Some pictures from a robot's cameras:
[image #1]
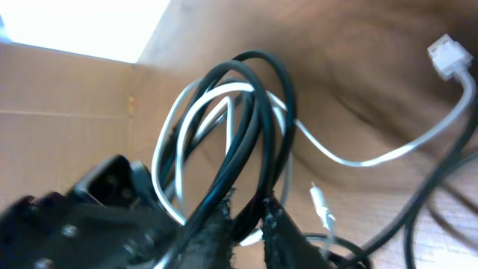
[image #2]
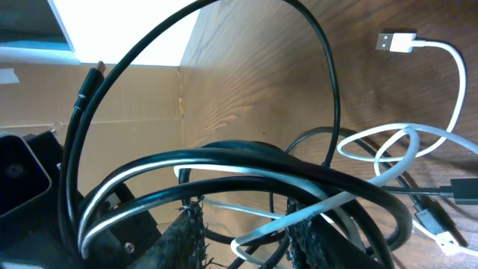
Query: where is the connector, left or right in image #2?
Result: right
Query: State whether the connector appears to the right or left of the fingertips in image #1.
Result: right
